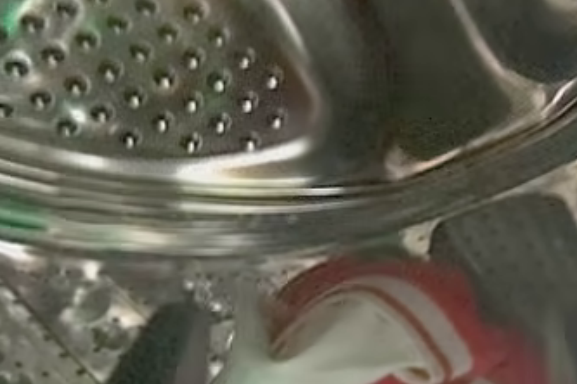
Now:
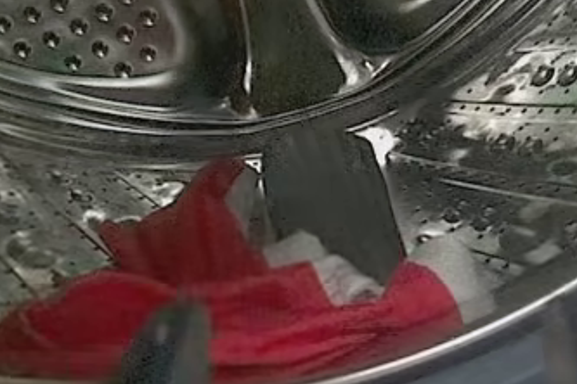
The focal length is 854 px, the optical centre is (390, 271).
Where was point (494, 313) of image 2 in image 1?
out of view
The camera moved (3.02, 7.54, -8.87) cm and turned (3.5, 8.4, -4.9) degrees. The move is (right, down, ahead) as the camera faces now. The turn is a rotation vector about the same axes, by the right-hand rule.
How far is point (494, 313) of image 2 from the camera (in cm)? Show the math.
Match in image 1: out of view, so can't triangulate
Depth by eye: about 24.7 cm
